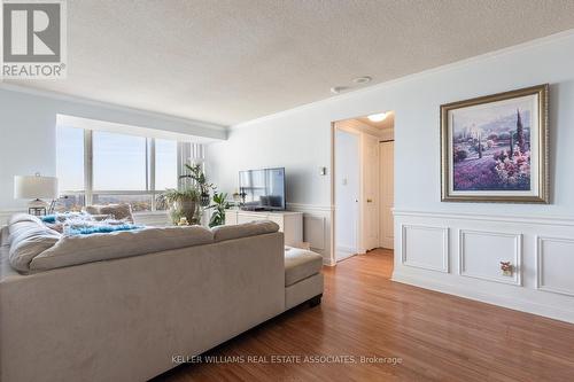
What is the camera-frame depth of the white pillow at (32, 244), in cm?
130.5
